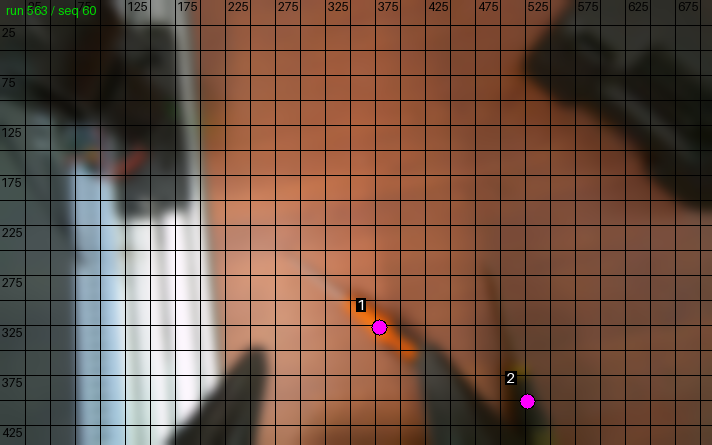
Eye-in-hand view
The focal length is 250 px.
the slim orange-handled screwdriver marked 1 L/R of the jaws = Right.
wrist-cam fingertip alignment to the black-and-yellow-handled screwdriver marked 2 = Right: 162 mm, down: 149 mm.
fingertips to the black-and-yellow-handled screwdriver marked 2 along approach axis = 72 mm.
